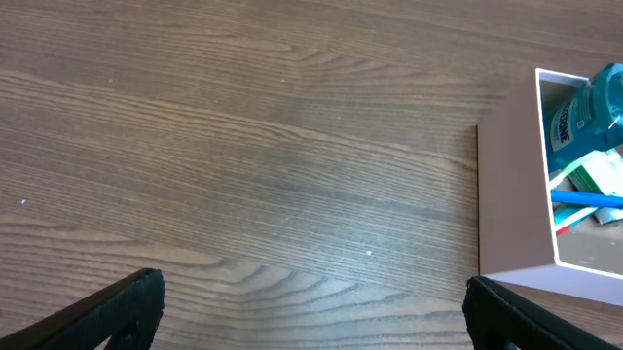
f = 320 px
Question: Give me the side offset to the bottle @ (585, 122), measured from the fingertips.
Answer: Should be 229 mm right.

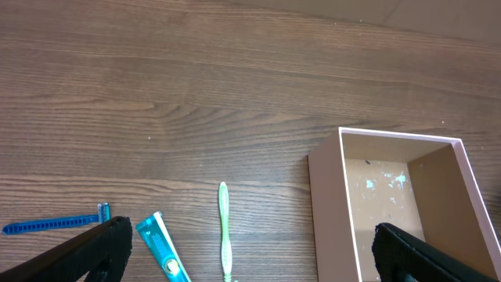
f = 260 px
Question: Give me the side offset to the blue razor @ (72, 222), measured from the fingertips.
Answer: Should be 221 mm left.

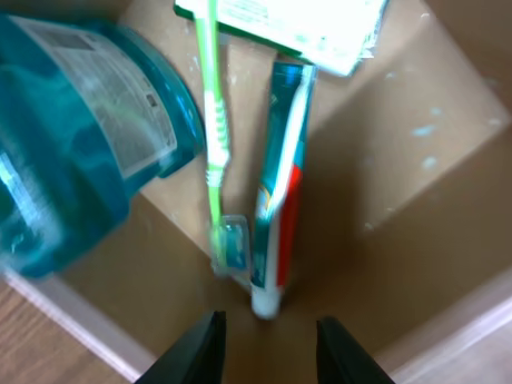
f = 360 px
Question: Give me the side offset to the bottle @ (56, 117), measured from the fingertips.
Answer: Should be 53 mm left.

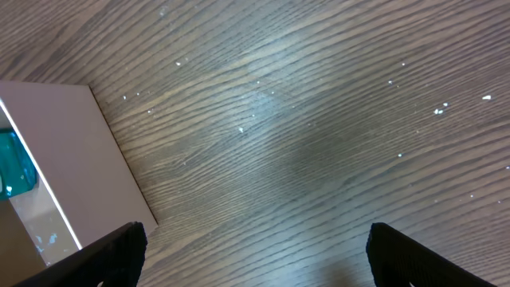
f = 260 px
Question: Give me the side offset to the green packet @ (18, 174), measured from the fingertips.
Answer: Should be 281 mm left.

